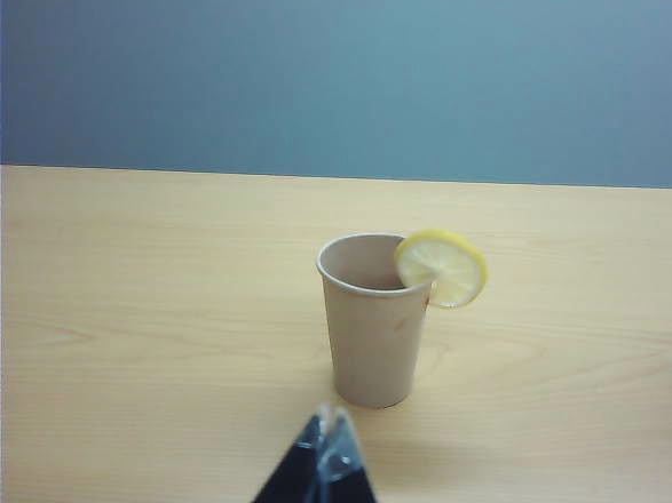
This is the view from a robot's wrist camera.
Taken left-right from the claw, the thin yellow lemon slice is located 4.4 cm right.
Seen from the wrist camera, the short beige paper cup is offset from the fingertips by 0.8 cm right.
Relative to the camera, the short beige paper cup sits at a depth of 29.1 cm.
The approach-axis offset between the TCP and the thin yellow lemon slice is 18.0 cm.
